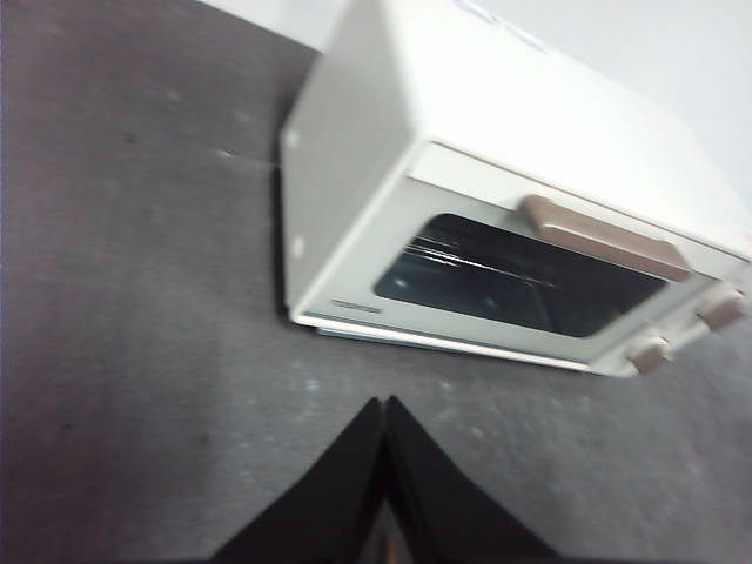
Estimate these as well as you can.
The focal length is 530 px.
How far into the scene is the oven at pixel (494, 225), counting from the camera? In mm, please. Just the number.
324

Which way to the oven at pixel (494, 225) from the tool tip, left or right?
right

